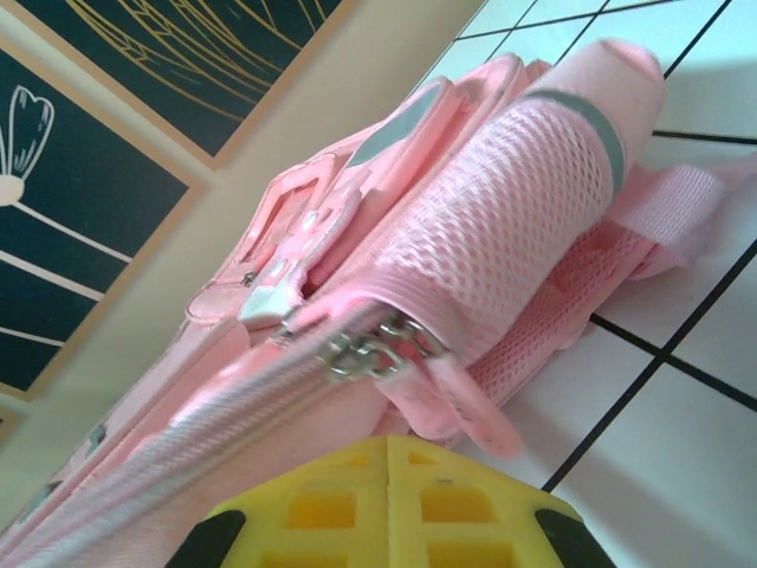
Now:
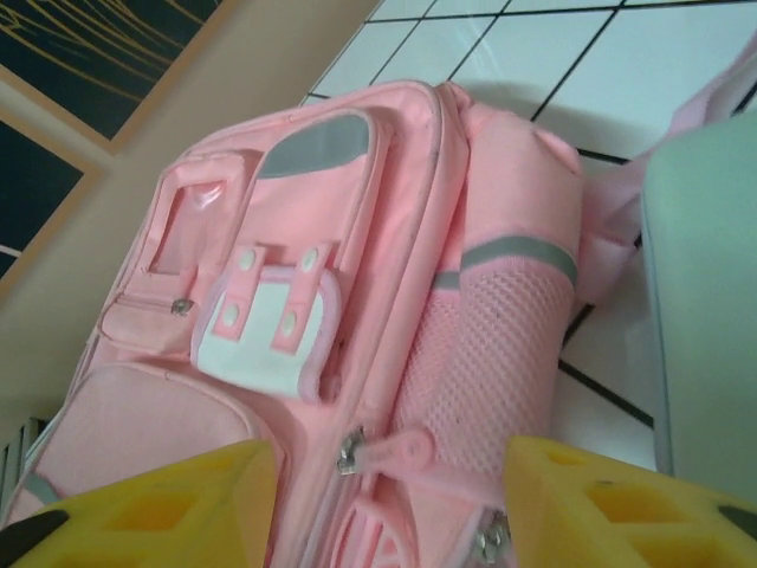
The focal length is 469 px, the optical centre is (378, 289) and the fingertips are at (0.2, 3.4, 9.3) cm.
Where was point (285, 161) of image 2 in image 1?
[371, 147]
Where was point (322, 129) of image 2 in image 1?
[407, 110]
